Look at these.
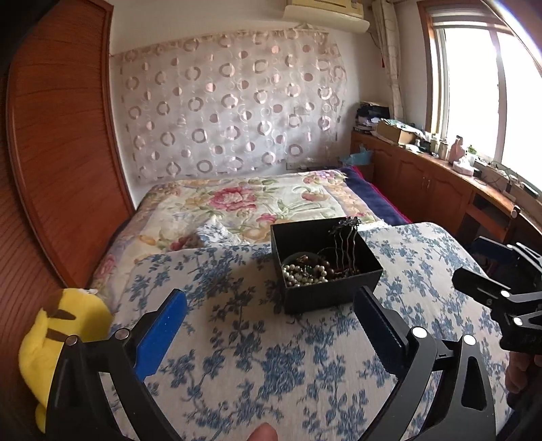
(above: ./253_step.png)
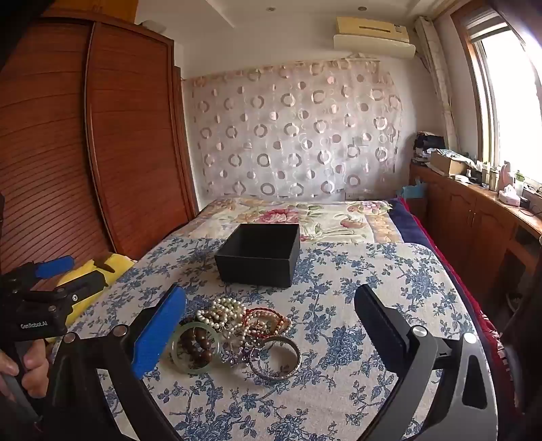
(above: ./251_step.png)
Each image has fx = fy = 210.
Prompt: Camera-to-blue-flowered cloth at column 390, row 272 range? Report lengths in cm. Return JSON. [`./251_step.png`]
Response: {"answer_cm": 33}

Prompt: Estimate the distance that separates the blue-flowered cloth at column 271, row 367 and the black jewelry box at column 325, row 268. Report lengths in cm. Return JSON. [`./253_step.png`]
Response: {"answer_cm": 15}

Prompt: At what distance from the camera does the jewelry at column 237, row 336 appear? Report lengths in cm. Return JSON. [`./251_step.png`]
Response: {"answer_cm": 25}

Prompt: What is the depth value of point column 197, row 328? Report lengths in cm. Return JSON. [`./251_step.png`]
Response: {"answer_cm": 24}

